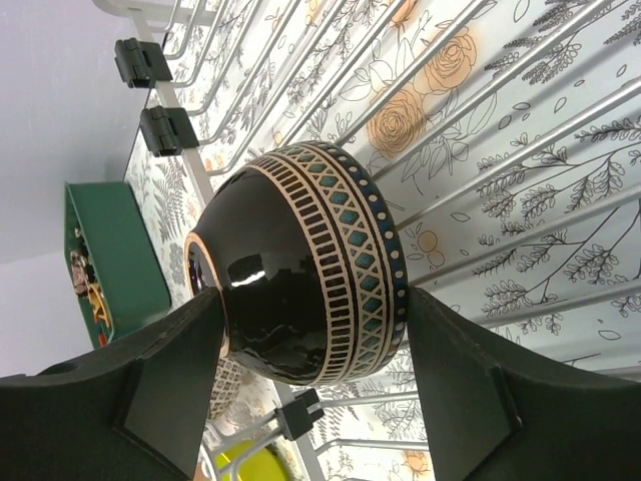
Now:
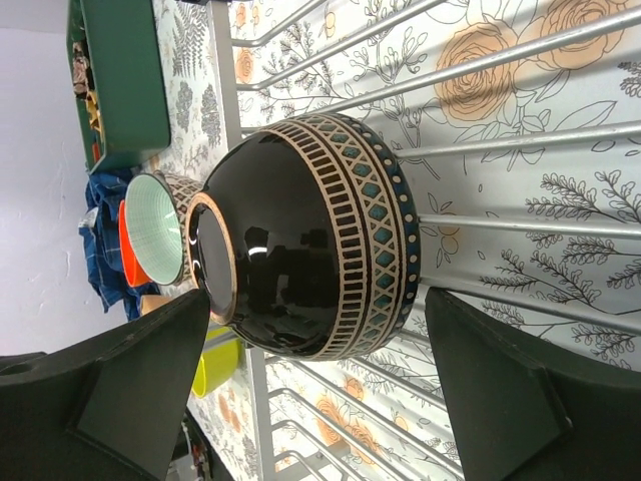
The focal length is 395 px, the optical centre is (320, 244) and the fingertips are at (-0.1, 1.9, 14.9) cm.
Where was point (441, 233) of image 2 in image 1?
[425, 253]
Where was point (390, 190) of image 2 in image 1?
[358, 194]
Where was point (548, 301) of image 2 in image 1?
[533, 260]
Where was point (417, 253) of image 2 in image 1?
[398, 248]
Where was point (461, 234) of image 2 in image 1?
[441, 244]
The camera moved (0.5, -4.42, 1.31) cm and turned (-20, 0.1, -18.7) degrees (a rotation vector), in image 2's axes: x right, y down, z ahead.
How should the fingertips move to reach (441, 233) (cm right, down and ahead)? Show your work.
In image 1: (425, 253)
Lens distortion: small
With the camera's turn undone = (425, 253) rotated by (20, -0.1, 18.7) degrees = (443, 149)
Shift in y = 149 - 233 = -84 px
Pixels from centre = 149 - 244 = -95 px
Depth = (focal length * move down - pixels from centre * move ahead) / shift = (395 * (-4.42) - (-95) * 1.31) / (-84) = (-1745.9 - (-124.45)) / (-84) = -1621.45 / (-84) = 19.3 cm
Right of the camera = (x - centre x) * depth / focal length = (441 - 320) * 19.3 / 395 = 5.9 cm
Down from the camera = (y - centre y) * depth / focal length = (233 - 244) * 19.3 / 395 = -0.5 cm
Offset = (right, down, depth) - fingertips = (5.9, -0.5, 19.3) - (-0.1, 1.9, 14.9) = (6.0, -2.4, 4.4) cm
Would the fingertips close on that exact spot? no
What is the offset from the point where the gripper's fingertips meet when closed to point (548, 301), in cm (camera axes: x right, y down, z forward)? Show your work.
In image 1: (533, 260)
Lens distortion: small
With the camera's turn undone = (533, 260) rotated by (20, -0.1, 18.7) degrees = (542, 191)
Shift in y = 191 - 301 = -110 px
Pixels from centre = 191 - 244 = -53 px
Depth = (focal length * move down - pixels from centre * move ahead) / shift = (395 * (-4.42) - (-53) * 1.31) / (-110) = (-1745.9 - (-69.43)) / (-110) = -1676.47 / (-110) = 15.2 cm
Right of the camera = (x - centre x) * depth / focal length = (548 - 320) * 15.2 / 395 = 8.8 cm
Down from the camera = (y - centre y) * depth / focal length = (301 - 244) * 15.2 / 395 = 2.2 cm
Offset = (right, down, depth) - fingertips = (8.8, 2.2, 15.2) - (-0.1, 1.9, 14.9) = (8.9, 0.3, 0.3) cm
Would the fingertips close on that exact spot? no
